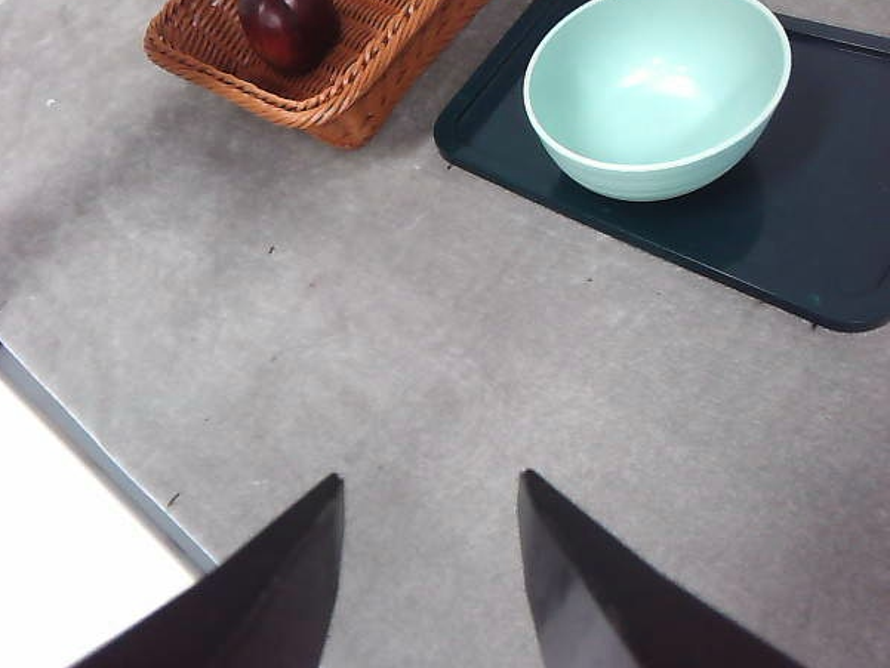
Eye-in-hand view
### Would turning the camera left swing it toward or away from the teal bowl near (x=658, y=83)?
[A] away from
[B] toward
A

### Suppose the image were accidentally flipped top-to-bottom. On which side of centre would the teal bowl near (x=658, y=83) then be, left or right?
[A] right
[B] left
A

